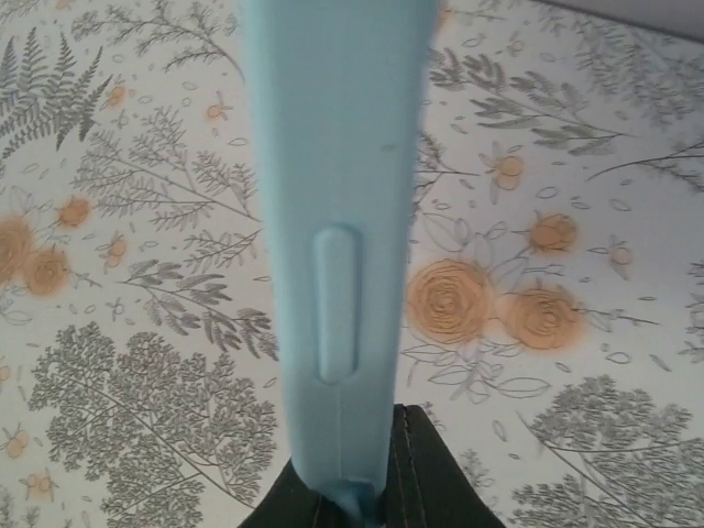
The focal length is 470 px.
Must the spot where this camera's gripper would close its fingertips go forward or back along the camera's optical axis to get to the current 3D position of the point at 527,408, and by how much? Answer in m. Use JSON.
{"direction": "forward", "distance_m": 0.100}

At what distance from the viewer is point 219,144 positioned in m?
0.275

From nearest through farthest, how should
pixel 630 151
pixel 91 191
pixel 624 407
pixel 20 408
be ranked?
pixel 624 407, pixel 630 151, pixel 20 408, pixel 91 191

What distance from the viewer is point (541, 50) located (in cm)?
23.5

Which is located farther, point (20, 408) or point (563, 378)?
point (20, 408)

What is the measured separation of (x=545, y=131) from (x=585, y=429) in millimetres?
135

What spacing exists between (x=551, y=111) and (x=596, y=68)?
3.0cm

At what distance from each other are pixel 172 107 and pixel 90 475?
21.3 cm

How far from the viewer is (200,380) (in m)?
0.239

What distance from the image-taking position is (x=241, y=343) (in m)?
0.239

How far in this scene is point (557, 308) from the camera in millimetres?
202

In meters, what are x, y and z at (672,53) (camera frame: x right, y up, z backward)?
(0.150, 0.098, -0.216)

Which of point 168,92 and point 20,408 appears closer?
point 20,408

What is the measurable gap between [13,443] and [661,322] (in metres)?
0.330

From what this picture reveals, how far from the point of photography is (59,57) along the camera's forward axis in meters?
0.334

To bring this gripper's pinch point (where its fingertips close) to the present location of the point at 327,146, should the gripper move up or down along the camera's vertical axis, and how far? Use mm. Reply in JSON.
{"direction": "up", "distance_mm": 45}

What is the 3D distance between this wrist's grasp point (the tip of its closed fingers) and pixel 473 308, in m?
0.128

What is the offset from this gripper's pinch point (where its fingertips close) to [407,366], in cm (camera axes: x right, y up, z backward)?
(2.1, -1.2, -11.8)

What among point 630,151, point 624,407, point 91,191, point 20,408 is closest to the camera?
point 624,407

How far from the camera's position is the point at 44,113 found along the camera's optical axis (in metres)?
0.323

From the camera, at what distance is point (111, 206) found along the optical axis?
28.6 cm

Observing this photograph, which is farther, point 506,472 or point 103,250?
point 103,250

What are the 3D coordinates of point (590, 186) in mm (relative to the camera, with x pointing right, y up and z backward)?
(108, 35, -211)

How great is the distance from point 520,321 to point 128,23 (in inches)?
12.49

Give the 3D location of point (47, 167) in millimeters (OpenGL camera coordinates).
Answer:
(-197, 62, -309)

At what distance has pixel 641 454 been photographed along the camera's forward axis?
17.9cm
